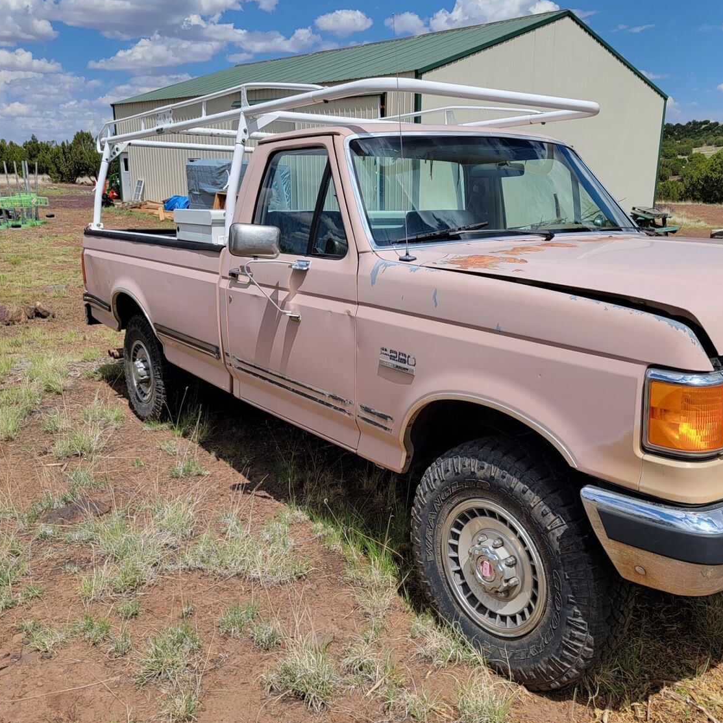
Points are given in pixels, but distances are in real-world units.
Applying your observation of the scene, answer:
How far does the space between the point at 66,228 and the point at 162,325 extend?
1839 centimetres

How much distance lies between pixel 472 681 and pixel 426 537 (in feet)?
1.92

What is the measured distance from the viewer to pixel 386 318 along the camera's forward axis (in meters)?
3.15

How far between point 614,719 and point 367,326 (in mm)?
1830

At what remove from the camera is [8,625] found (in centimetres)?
330

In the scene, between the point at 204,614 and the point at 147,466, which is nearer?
the point at 204,614

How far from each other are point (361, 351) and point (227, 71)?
31381mm

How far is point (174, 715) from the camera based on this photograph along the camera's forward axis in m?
2.69

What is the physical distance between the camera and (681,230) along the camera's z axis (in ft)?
67.1

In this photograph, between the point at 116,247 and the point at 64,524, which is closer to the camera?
the point at 64,524

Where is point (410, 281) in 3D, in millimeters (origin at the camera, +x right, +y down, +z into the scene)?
(206, -338, 3033)

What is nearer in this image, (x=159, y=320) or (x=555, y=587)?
(x=555, y=587)

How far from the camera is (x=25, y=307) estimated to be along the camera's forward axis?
971cm

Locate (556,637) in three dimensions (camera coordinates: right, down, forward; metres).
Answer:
(0.70, 1.00, 2.61)

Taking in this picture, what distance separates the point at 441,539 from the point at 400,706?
0.66 metres

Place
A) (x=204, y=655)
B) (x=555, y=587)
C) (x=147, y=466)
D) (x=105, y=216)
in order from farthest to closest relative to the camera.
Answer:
(x=105, y=216), (x=147, y=466), (x=204, y=655), (x=555, y=587)

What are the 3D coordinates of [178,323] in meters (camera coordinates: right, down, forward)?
(-1.25, -0.26, 4.95)

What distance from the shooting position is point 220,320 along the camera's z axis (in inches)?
174

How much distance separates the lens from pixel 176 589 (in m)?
3.55

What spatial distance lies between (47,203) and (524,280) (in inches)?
936

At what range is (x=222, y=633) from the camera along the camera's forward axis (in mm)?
3186

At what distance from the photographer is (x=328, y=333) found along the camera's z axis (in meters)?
3.49

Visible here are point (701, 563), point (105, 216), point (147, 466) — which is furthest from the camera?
point (105, 216)
